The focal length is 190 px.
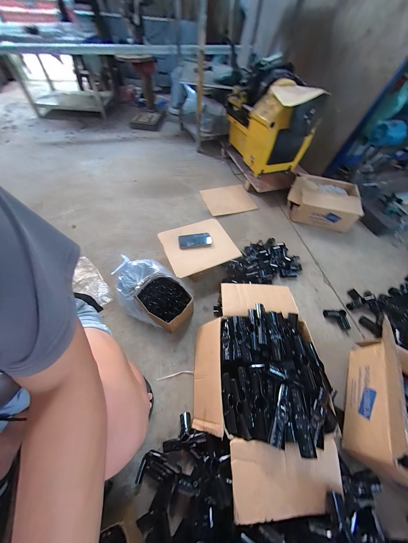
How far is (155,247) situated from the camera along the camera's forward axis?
3.024 ft

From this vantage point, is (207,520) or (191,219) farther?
(191,219)

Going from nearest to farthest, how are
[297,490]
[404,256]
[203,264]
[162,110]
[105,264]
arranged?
1. [297,490]
2. [203,264]
3. [105,264]
4. [404,256]
5. [162,110]

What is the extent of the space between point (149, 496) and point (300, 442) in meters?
0.41

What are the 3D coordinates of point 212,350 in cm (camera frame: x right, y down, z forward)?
(2.6, 25.3, 59.6)

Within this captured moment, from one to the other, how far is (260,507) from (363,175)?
1699 millimetres

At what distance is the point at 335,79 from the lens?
105.9 centimetres

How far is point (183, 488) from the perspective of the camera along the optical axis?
0.46 metres

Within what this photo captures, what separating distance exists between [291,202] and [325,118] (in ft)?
1.43

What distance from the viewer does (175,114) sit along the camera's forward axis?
69.10 inches

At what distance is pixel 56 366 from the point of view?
0.680 feet

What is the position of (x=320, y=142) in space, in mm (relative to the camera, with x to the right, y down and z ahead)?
(679, -753, 1080)

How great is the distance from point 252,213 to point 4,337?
3.724 feet

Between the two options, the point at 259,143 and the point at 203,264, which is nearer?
the point at 203,264

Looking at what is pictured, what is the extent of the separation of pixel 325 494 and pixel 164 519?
38.7 centimetres

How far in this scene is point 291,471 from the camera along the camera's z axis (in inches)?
16.92

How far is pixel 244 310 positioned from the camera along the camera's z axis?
0.63 meters

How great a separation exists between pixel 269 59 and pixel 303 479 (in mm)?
1782

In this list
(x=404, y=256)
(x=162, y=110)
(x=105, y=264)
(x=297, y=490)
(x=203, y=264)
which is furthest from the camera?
(x=162, y=110)

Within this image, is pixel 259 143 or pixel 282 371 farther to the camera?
pixel 259 143

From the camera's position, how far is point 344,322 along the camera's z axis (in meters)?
0.77

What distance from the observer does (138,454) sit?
1.714 ft

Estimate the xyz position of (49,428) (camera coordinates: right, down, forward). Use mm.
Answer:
(-154, 156, 184)
